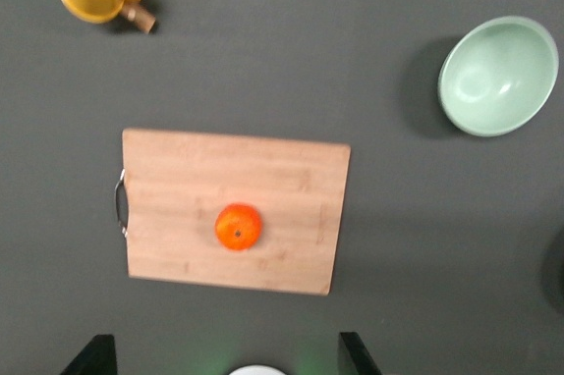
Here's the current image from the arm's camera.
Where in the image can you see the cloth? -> no cloth in this image
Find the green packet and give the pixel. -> not found
